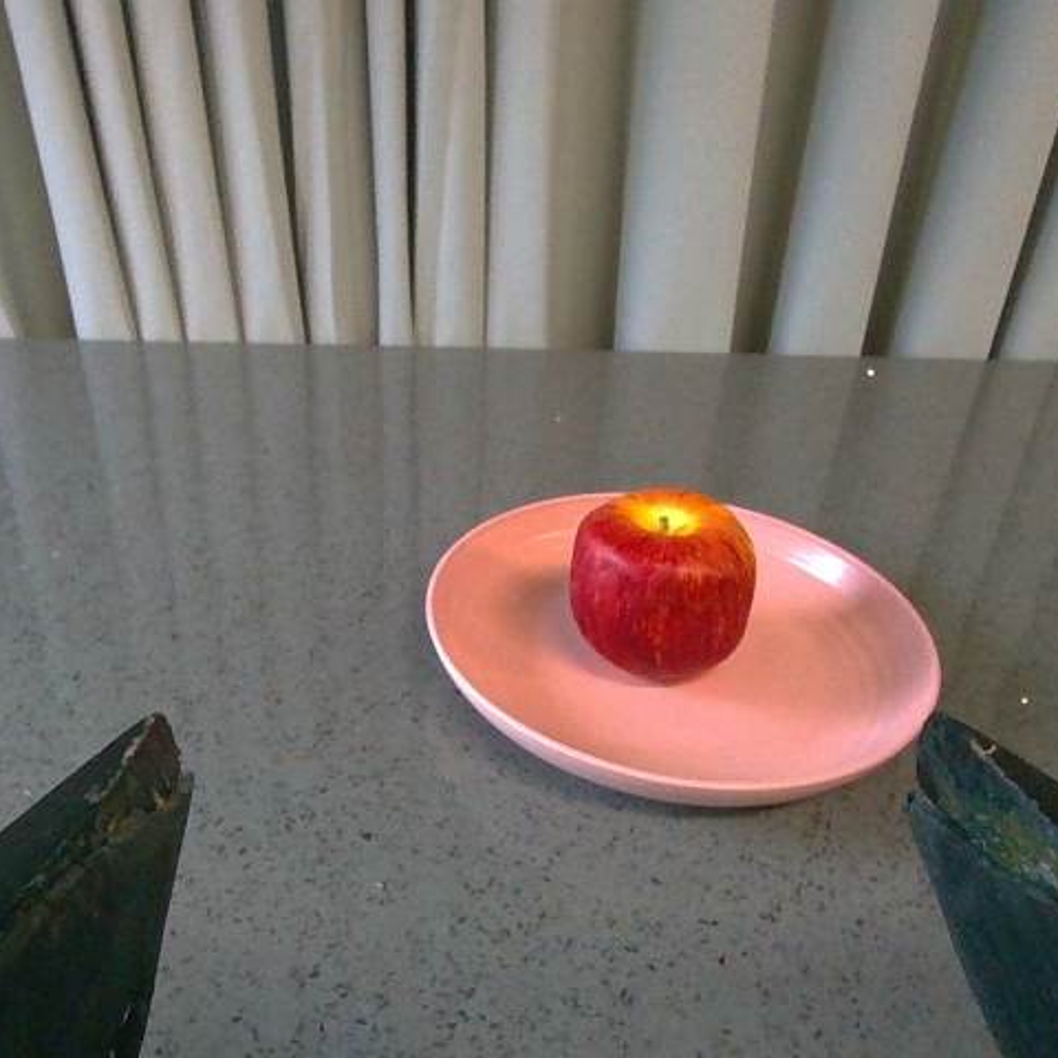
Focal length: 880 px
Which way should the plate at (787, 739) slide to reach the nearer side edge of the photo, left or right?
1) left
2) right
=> 2)
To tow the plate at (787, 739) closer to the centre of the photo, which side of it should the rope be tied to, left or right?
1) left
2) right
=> 1)
